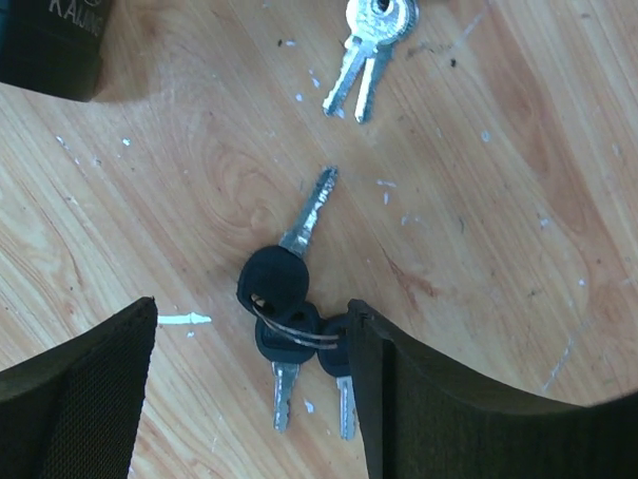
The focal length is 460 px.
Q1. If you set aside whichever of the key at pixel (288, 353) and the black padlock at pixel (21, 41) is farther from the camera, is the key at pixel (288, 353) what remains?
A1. No.

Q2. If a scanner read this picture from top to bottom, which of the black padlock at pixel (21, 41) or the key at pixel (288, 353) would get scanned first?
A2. The black padlock.

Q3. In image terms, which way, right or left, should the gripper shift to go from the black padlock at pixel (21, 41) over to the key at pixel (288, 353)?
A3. Right.

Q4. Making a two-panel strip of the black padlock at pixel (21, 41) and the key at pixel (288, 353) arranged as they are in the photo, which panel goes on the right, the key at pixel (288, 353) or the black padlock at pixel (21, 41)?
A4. The key.

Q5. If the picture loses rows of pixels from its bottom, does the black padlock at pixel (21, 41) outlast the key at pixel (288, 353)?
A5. Yes.

